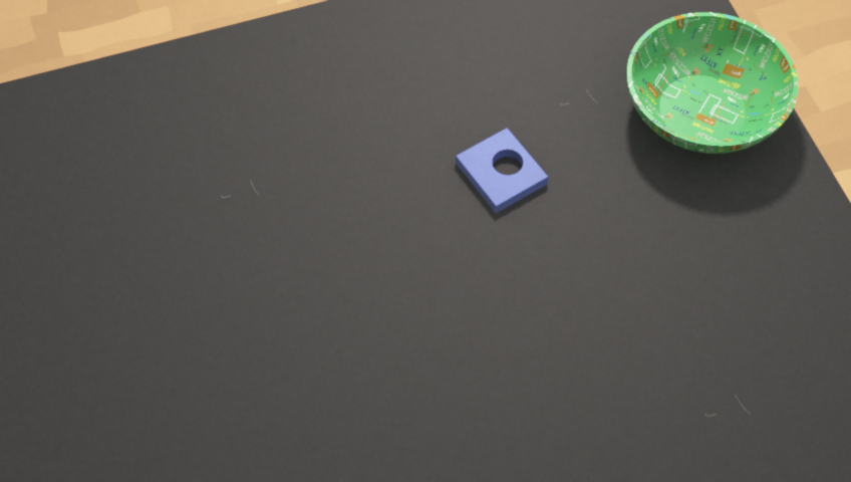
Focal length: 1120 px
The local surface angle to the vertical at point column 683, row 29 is 22 degrees.
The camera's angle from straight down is 30 degrees.
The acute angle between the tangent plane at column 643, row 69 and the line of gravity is 34 degrees.
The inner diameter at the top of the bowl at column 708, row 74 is 13.8cm.
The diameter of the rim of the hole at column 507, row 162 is 2.7cm.
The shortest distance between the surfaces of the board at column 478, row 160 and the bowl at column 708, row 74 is 9.4cm.
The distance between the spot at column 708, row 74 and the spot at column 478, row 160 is 23.3cm.
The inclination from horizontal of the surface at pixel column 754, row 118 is 43 degrees.
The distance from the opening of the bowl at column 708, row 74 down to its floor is 4.6cm.
